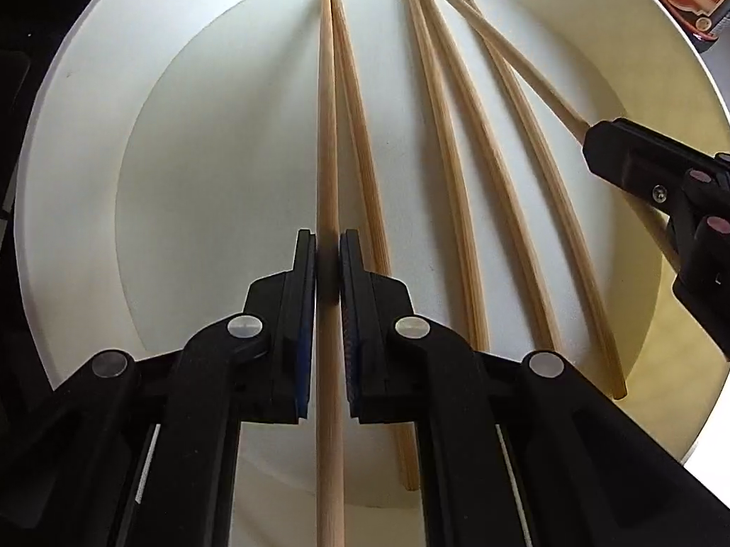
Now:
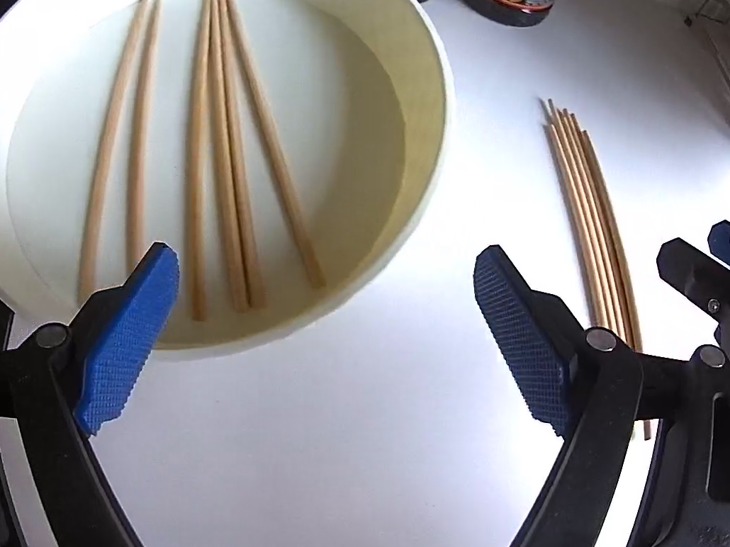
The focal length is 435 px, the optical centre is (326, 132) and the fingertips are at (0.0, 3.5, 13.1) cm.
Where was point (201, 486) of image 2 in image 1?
out of view
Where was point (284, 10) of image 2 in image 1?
[508, 16]
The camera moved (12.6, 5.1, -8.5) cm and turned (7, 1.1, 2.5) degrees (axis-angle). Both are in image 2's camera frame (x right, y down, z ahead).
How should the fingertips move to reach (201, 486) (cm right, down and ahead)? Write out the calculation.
Same point in image 1: out of view, so can't triangulate
Depth ≈ 16.3 cm
Right of the camera ≈ -6.5 cm
Down from the camera ≈ 18.4 cm
Offset = (right, down, depth) − fingertips = (-6.5, 18.4, 16.3) − (0.0, 3.5, 13.1) = (-6.5, 14.9, 3.2) cm
Would the fingertips close on that exact spot? no
